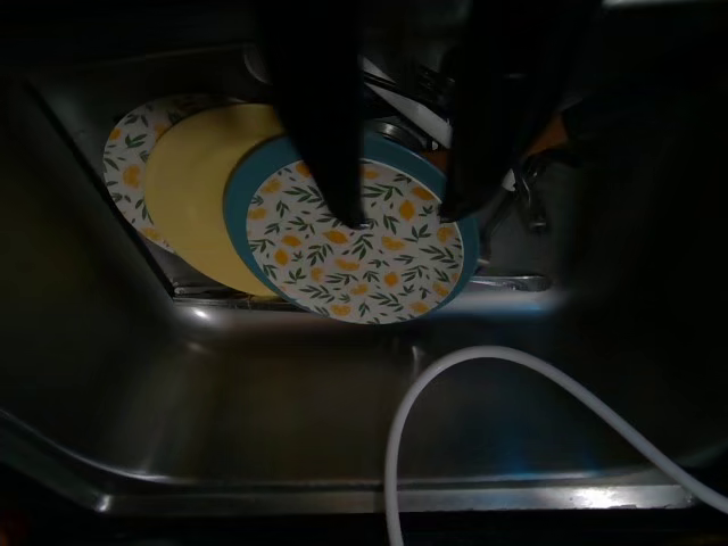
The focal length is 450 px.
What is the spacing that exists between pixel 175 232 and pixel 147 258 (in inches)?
2.08

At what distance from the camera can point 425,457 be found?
1.227 ft

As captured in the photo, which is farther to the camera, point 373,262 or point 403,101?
point 373,262

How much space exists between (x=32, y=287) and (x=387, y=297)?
0.268m

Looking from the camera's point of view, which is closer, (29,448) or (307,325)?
(29,448)

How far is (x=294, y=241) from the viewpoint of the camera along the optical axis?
370 mm

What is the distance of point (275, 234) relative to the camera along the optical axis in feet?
1.200

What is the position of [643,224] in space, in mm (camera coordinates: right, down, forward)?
(221, -46, 353)

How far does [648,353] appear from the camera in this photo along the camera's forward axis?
0.356 m

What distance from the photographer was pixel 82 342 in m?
0.347

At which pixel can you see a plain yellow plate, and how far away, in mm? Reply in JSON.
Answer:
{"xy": [195, 187], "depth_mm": 349}

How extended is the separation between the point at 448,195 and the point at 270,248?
291mm

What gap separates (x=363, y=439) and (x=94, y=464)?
0.212 metres

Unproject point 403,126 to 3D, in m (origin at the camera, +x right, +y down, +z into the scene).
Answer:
(0.029, -0.109, 0.318)

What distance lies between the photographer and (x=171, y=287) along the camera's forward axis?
437mm

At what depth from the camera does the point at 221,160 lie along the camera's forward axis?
1.096 ft

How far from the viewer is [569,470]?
1.152ft
